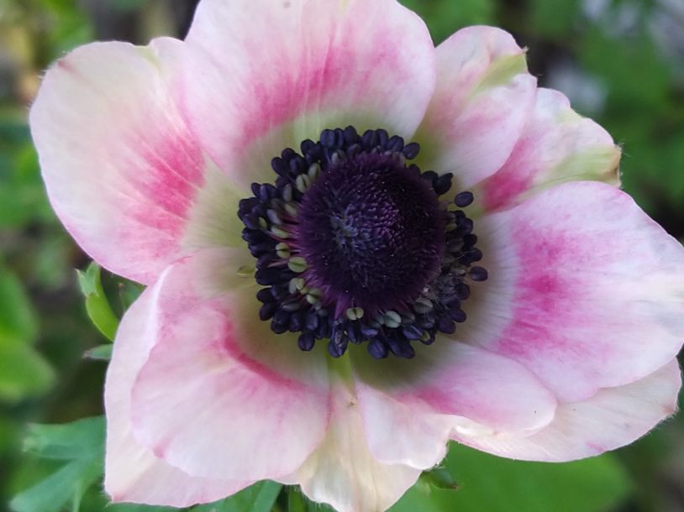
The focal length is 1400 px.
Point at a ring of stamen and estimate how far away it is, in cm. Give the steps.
Position in the image: (360, 245)
Edge pixels: (254, 183), (465, 316)
Size in pixels = √((465 - 254)² + (316 - 183)²) = 249 px
True size ≈ 2.4 cm
Depth = focal length · true size / size in pixels = 1400 · 2.4 / 249 = 13.5 cm
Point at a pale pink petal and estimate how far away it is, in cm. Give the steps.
Position in the image: (300, 60)
Edge pixels: (183, 91), (426, 28)
Size in pixels = √((426 - 183)² + (91 - 28)²) = 251 px
True size ≈ 2.3 cm
Depth = focal length · true size / size in pixels = 1400 · 2.3 / 251 = 12.8 cm
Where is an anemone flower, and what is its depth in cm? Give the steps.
Position in the image: (351, 246)
Edge pixels: (31, 117), (676, 370)
Size in pixels = √((676 - 31)² + (370 - 117)²) = 693 px
True size ≈ 6.4 cm
Depth = focal length · true size / size in pixels = 1400 · 6.4 / 693 = 12.9 cm
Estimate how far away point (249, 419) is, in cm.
12.2
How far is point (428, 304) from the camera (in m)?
0.138
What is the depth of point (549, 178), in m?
0.135
